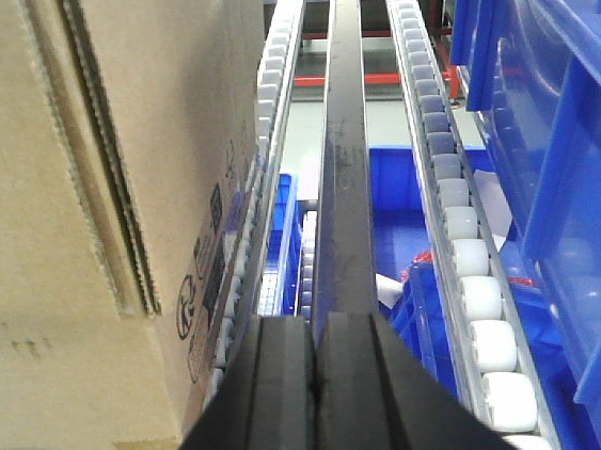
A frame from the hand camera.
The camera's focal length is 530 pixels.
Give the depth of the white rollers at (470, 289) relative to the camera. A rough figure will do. About 14 in
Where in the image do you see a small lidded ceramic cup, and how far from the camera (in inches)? I can't find the small lidded ceramic cup in this picture.
